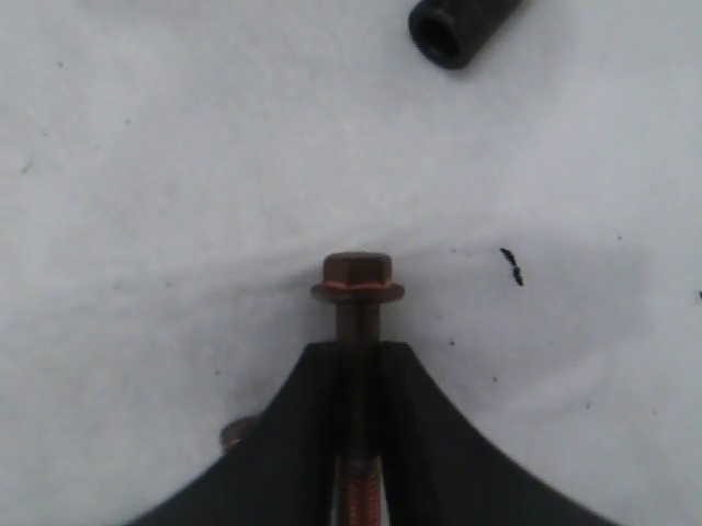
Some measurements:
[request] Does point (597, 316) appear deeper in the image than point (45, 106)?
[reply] yep
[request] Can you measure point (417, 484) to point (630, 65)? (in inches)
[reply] 5.1 inches
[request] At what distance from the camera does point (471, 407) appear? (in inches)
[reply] 5.3 inches
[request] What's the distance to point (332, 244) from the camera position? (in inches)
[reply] 5.1 inches
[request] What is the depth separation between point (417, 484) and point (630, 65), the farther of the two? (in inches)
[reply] 3.1 inches
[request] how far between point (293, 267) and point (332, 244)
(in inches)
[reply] 0.4 inches
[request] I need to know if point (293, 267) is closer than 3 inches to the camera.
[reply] nope
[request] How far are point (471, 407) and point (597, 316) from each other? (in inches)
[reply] 1.7 inches
